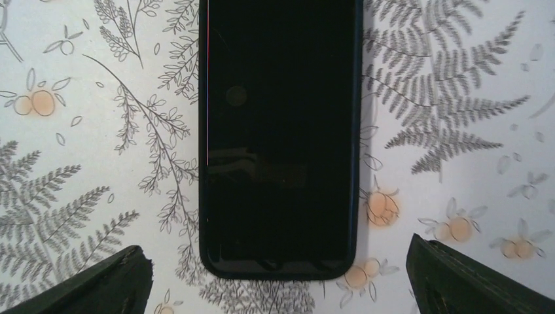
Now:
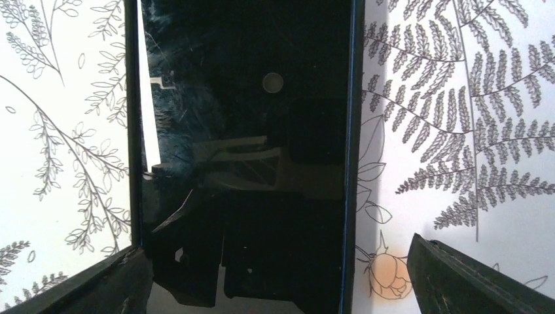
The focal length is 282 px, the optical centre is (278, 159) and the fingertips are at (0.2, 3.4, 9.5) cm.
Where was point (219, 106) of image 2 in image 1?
[267, 87]
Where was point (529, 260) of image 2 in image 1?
[474, 194]
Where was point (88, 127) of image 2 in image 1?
[160, 98]
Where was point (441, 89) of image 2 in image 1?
[415, 75]
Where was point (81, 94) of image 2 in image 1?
[155, 73]
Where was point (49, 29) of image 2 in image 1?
[133, 25]
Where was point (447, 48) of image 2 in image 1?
[419, 47]
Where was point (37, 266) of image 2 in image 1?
[115, 206]
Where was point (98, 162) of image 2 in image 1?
[166, 125]
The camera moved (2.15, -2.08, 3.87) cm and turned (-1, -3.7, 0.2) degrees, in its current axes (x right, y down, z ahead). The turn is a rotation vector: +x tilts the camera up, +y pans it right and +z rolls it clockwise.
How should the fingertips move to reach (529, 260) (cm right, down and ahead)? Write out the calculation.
In image 1: (474, 194)
Lens distortion: small
Corrected for the turn = (474, 194) rotated by (1, 3.7, -0.2) degrees = (502, 190)
Disparity in y = 190 - 260 = -70 px
Pixels from centre = 190 - 159 = 31 px
Depth = (focal length · move down - pixels from centre · move ahead) / disparity = (282 · (-2.08) - 31 · 3.87) / (-70) = (-586.56 - 119.97) / (-70) = -706.53 / (-70) = 10.1 cm
Right of the camera = (x - centre x) · depth / focal length = (529 - 278) · 10.1 / 282 = 9.0 cm
Down from the camera = (y - centre y) · depth / focal length = (260 - 159) · 10.1 / 282 = 3.6 cm
From the fingertips = (right, down, depth) - fingertips = (9.0, 3.6, 10.1) - (0.2, 3.4, 9.5) = (8.8, 0.2, 0.6) cm
Would closing now pinch that exact spot? no
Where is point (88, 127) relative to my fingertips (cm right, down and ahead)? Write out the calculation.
In image 1: (160, 98)
Lens distortion: small
Corrected for the turn = (160, 98) rotated by (1, 3.7, -0.2) degrees = (180, 95)
Disparity in x = 180 - 88 = 92 px
Pixels from centre = 180 - 278 = -98 px
Depth = (focal length · move right - pixels from centre · move ahead) / disparity = (282 · 2.15 - (-98) · 3.87) / 92 = (606.3 - (-379.26)) / 92 = 985.56 / 92 = 10.7 cm
Right of the camera = (x - centre x) · depth / focal length = (88 - 278) · 10.7 / 282 = -7.2 cm
Down from the camera = (y - centre y) · depth / focal length = (127 - 159) · 10.7 / 282 = -1.2 cm
From the fingertips = (right, down, depth) - fingertips = (-7.2, -1.2, 10.7) - (0.2, 3.4, 9.5) = (-7.4, -4.6, 1.2) cm
Would closing now pinch that exact spot? no
